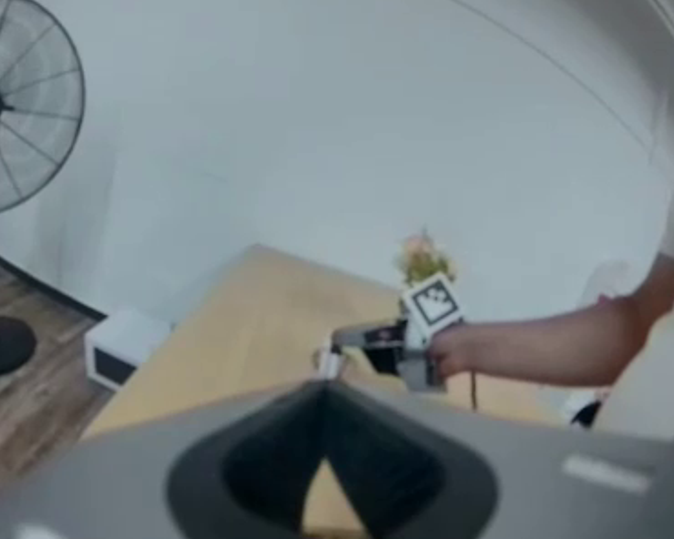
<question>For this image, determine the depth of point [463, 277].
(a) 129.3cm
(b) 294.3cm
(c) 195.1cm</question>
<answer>a</answer>
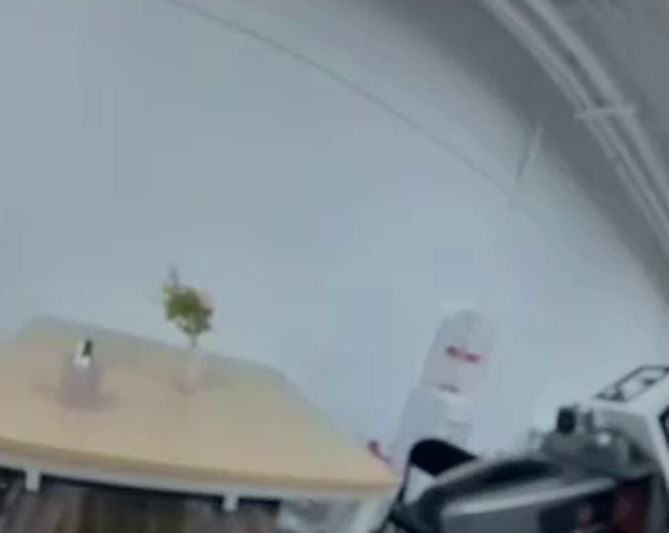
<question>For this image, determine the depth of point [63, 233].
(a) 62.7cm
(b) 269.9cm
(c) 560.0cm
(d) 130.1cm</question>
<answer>d</answer>
